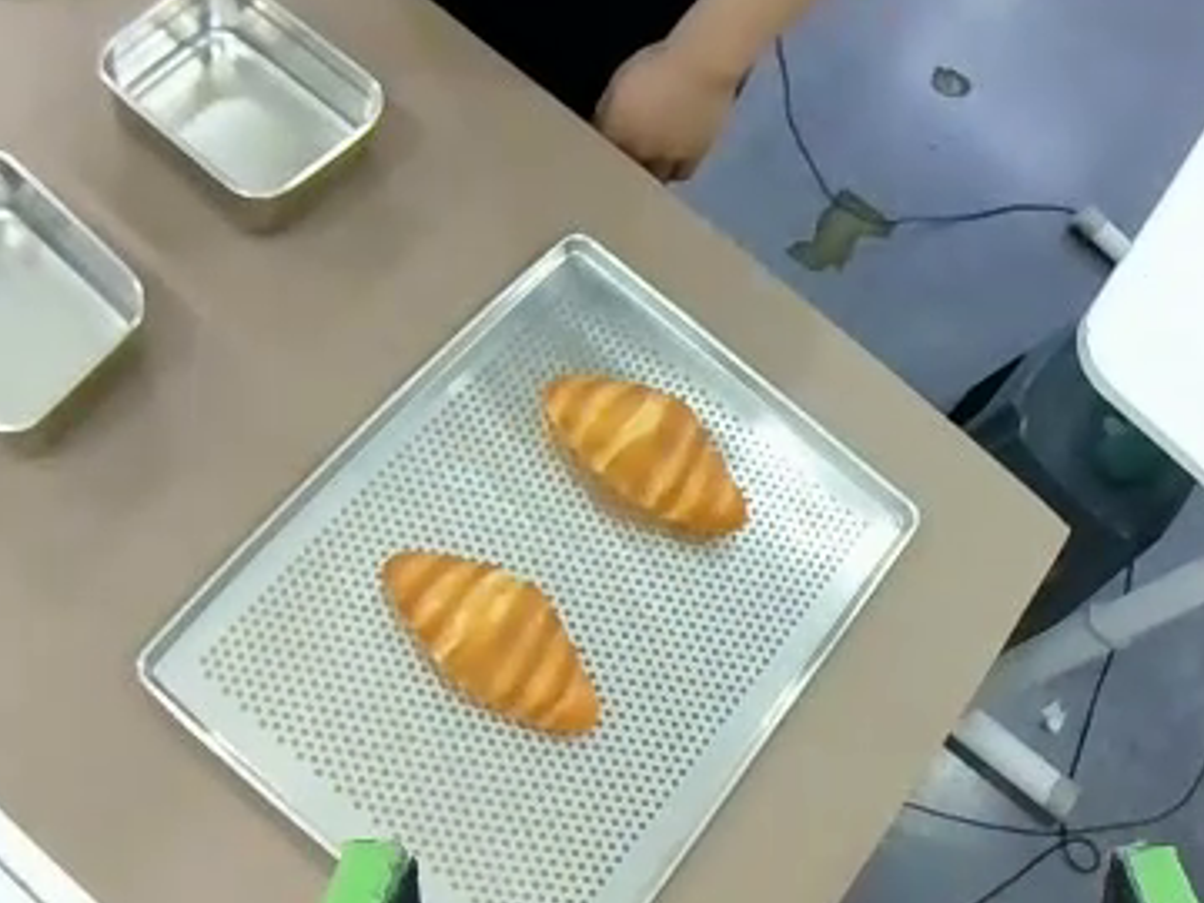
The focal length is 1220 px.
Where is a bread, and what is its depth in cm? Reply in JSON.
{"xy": [483, 623], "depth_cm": 64.9}
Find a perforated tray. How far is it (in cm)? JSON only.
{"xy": [543, 837], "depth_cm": 66.4}
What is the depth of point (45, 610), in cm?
60.9
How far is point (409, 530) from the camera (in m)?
0.700
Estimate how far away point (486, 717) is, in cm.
67.8
